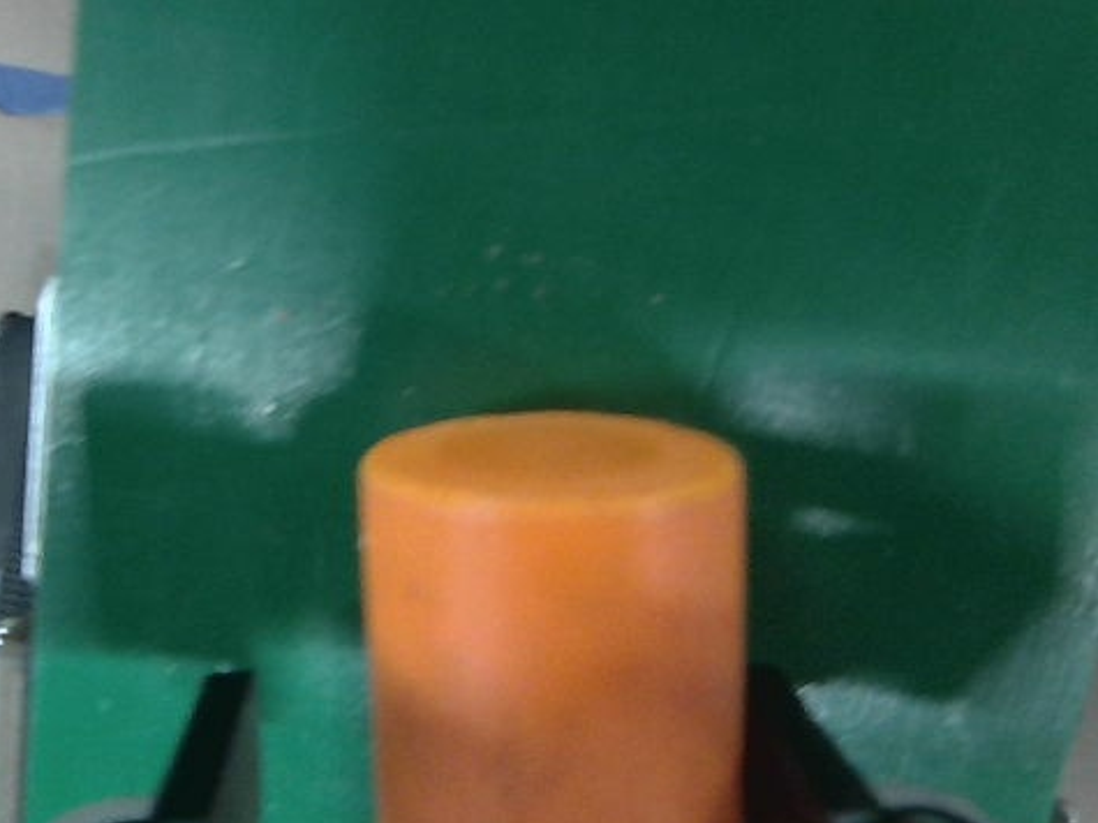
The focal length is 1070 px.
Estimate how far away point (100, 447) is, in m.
0.16
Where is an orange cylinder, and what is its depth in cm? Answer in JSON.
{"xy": [553, 555], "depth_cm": 11.7}
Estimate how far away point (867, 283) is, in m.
0.14
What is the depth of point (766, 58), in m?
0.14
